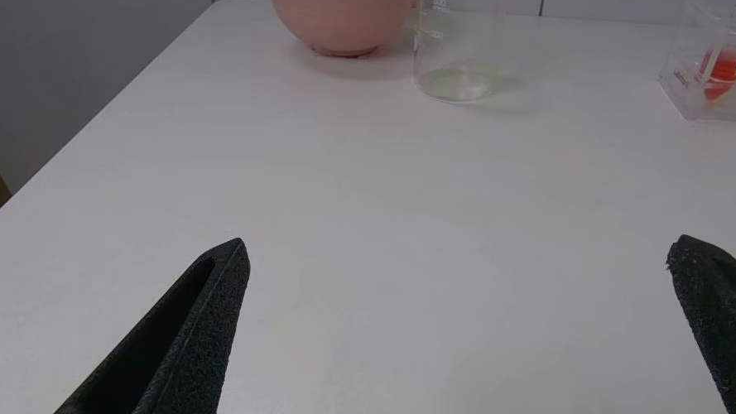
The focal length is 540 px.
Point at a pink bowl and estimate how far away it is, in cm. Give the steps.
Pixel: (343, 12)
Opposite edges: (279, 16), (406, 16)
Apparent span = 406 - 279 = 127 px
Physical span ~ 11.9 cm
Depth = focal length * physical span / apparent span = 540 * 11.9 / 127 = 50.6 cm
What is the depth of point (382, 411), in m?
0.239
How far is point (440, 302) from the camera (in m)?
0.291
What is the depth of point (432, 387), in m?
0.250
